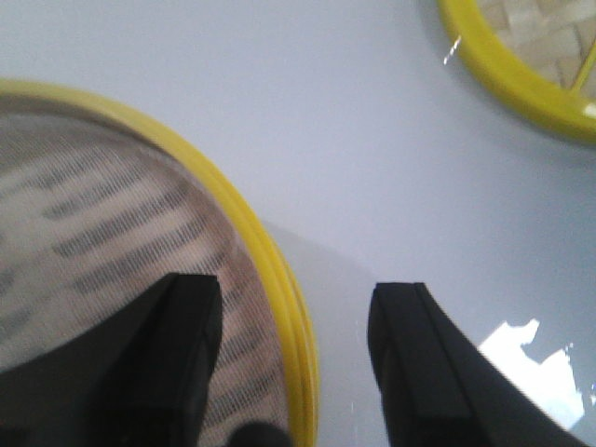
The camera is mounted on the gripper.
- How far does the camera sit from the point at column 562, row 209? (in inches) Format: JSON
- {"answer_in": 10.3}
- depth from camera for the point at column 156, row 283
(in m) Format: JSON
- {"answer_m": 0.105}
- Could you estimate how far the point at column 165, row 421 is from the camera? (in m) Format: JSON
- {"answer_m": 0.070}
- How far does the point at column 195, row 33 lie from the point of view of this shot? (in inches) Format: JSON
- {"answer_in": 11.8}
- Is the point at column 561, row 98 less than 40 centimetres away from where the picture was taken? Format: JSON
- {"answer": true}
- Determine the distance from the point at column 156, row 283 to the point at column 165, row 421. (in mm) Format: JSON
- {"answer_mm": 40}
